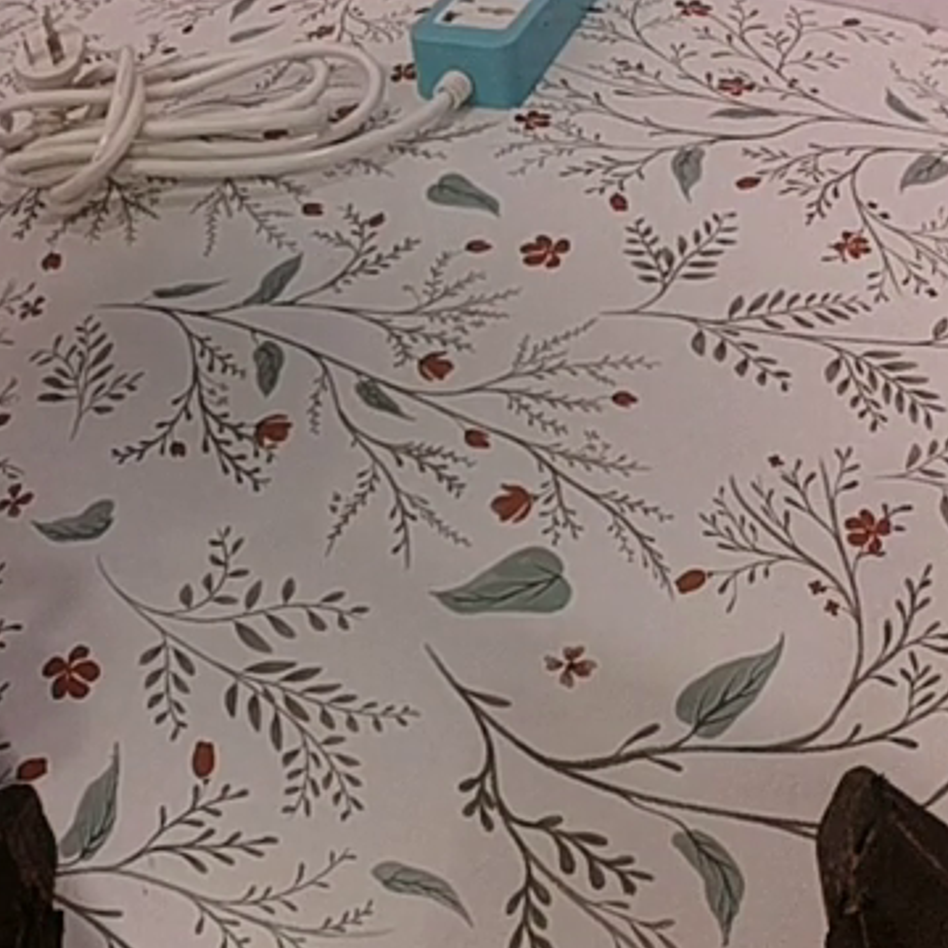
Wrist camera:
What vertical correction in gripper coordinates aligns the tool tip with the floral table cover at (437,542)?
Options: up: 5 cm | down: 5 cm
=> down: 5 cm
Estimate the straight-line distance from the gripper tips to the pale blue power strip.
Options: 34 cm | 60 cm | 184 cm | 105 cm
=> 34 cm
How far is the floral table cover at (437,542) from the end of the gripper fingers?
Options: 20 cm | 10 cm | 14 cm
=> 14 cm
